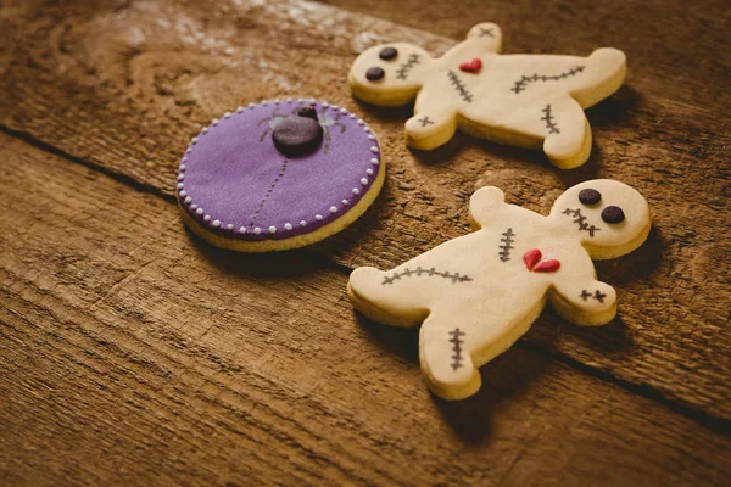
In the real scene, the round purple cookie located at 278,174 and the cookie leg located at 447,358 are separated by 9 cm, point to point.
A string stretched from the cookie head located at 604,217 to the voodoo doll cookie located at 504,276 would measure 4 cm.
As the crow flies, the spot at 110,29 to the spot at 176,298 is 15 cm.
Measured point to point, the spot at 576,22 and the spot at 146,169 are 17 cm apart.
The distance between the lens and the cookie head located at 604,217 is 34 cm.
